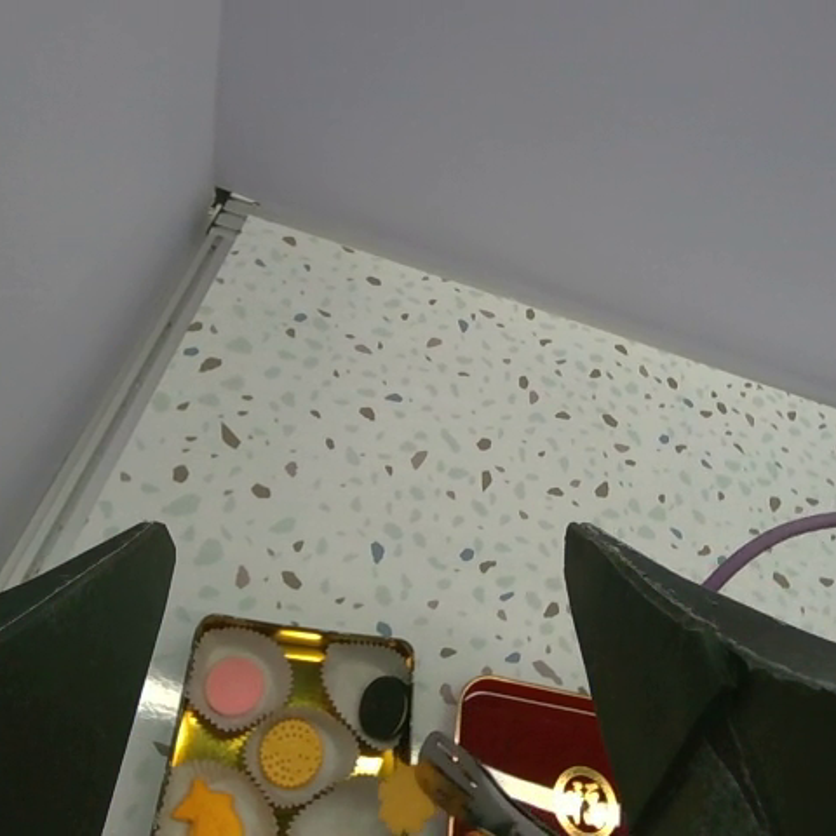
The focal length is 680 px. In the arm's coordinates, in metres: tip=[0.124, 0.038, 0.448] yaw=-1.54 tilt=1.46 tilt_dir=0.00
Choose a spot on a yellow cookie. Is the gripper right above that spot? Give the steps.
Yellow cookie: pixel (289, 748)
Spot straight below the gripper: (249, 790)
Offset right in the picture ≈ 0.027 m
Offset up in the picture ≈ 0.029 m
Picture right, in the arm's axes = (cos(yaw), sin(yaw)) = (cos(-1.54), sin(-1.54)) = (0.031, -1.000)
Picture up, in the arm's axes = (-sin(yaw), cos(yaw)) = (1.000, 0.031)
Move = offset right × picture right + offset up × picture up = 0.027 × (0.031, -1.000) + 0.029 × (1.000, 0.031) = (0.030, -0.026) m
New position = tip + move = (0.124, 0.038) + (0.030, -0.026) = (0.154, 0.012) m
Length of the move = √(0.030² + (-0.026)²) = 0.040 m
Lined up (within 0.02 m)? 0.040 ≥ 0.02, so no
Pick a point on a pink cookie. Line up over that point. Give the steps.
Pink cookie: pixel (235, 680)
Spot straight below the gripper: (249, 790)
Offset right in the picture ≈ -0.019 m
Offset up in the picture ≈ 0.077 m
Picture right, in the arm's axes = (cos(yaw), sin(yaw)) = (cos(-1.54), sin(-1.54)) = (0.031, -1.000)
Picture up, in the arm's axes = (-sin(yaw), cos(yaw)) = (1.000, 0.031)
Move = offset right × picture right + offset up × picture up = -0.019 × (0.031, -1.000) + 0.077 × (1.000, 0.031) = (0.076, 0.021) m
New position = tip + move = (0.124, 0.038) + (0.076, 0.021) = (0.200, 0.059) m
Length of the move = √(0.076² + 0.021²) = 0.079 m
Lined up already (within 0.02 m)? 0.079 ≥ 0.02, so no
